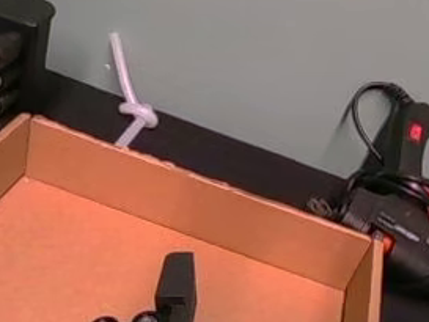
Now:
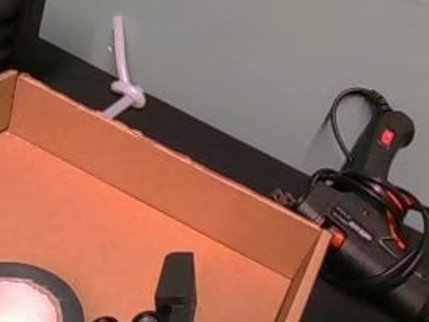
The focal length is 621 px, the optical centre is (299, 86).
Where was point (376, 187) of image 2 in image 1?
[413, 185]
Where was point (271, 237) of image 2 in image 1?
[320, 253]
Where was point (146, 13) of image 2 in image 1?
[144, 27]
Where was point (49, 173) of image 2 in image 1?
[79, 217]
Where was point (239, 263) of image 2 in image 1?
[291, 282]
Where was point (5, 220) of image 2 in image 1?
[48, 279]
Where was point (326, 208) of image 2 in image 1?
[370, 214]
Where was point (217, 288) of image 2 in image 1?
[276, 313]
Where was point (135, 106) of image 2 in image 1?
[148, 126]
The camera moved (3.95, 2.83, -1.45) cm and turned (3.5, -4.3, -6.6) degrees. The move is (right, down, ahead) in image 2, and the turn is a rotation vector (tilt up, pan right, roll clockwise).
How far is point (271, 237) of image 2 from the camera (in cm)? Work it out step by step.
In image 1: (320, 253)
Lens distortion: small
With the camera's turn undone = (320, 253) rotated by (-3.5, 4.3, 6.6) degrees = (346, 299)
Parallax in x = 346 - 271 = 75 px
Pixels from centre = 346 - 299 = 47 px
Depth = (focal length · move right - pixels from centre · move ahead) / parallax = (621 · 3.95 - 47 · (-1.45)) / 75 = (2452.95 - (-68.15)) / 75 = 2521.1 / 75 = 33.6 cm
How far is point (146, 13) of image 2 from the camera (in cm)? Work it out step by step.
In image 1: (144, 27)
Lens distortion: small
With the camera's turn undone = (144, 27) rotated by (-3.5, 4.3, 6.6) degrees = (199, 51)
Parallax in x = 199 - 146 = 53 px
Pixels from centre = 199 - 299 = -100 px
Depth = (focal length · move right - pixels from centre · move ahead) / parallax = (621 · 3.95 - (-100) · (-1.45)) / 53 = (2452.95 - 145) / 53 = 2307.95 / 53 = 43.5 cm
